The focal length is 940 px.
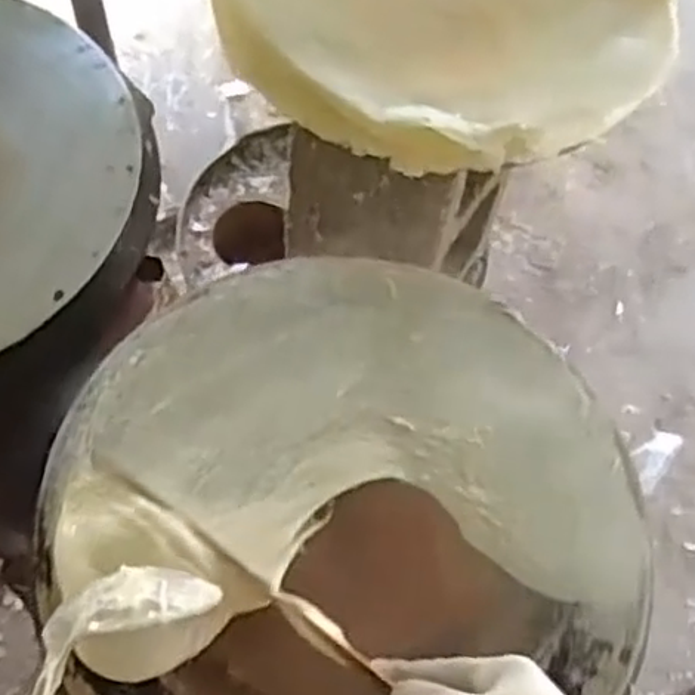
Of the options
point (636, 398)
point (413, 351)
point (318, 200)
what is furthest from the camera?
point (636, 398)

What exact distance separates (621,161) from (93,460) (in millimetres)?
1555

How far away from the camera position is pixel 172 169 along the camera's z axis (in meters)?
1.80

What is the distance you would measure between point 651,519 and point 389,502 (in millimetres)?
1038

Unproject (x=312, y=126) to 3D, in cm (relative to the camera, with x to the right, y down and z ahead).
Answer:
(-2.8, -17.6, 74.8)

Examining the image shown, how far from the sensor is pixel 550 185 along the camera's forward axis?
1.83 metres

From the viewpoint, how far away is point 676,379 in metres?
1.65

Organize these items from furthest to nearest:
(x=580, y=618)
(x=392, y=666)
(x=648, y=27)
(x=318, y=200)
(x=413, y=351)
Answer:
(x=318, y=200) > (x=648, y=27) > (x=413, y=351) > (x=580, y=618) > (x=392, y=666)

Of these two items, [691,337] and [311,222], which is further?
[691,337]

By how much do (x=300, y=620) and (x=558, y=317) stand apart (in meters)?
1.25

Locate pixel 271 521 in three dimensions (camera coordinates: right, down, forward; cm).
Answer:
(-4.9, 11.1, 59.8)

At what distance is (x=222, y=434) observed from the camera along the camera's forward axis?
62.7 cm

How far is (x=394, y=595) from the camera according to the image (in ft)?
1.90

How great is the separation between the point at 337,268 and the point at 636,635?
33.1cm

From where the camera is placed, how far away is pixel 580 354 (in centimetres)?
169.9

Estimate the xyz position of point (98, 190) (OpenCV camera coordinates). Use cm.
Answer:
(-19.5, -12.3, 73.3)

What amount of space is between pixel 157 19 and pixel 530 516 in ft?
5.98

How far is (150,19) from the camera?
83.45 inches

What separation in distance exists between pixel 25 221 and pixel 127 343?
140 mm

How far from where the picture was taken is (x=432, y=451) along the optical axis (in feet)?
2.07

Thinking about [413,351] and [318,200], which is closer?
[413,351]

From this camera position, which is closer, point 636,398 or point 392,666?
point 392,666

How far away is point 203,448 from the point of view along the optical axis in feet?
2.04
